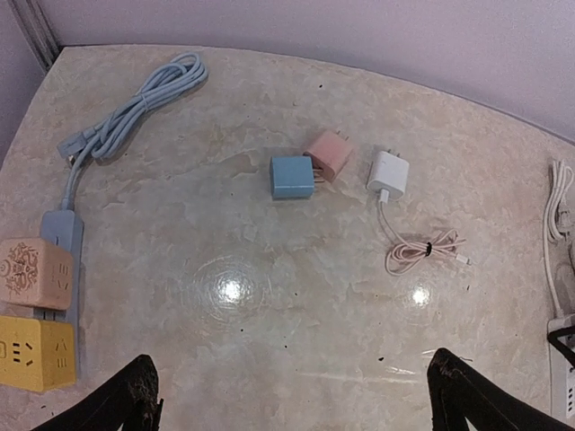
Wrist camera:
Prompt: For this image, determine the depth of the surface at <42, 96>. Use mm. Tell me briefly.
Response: From where the picture was taken, the surface at <42, 96> is about 344mm away.

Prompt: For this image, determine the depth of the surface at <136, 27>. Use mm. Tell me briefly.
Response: From where the picture was taken, the surface at <136, 27> is about 382mm away.

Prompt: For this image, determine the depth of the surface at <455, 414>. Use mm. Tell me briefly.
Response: From where the picture was taken, the surface at <455, 414> is about 77mm away.

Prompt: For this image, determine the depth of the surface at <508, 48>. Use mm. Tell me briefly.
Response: From where the picture was taken, the surface at <508, 48> is about 357mm away.

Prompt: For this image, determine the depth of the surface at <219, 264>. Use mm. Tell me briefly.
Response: From where the picture was taken, the surface at <219, 264> is about 310mm away.

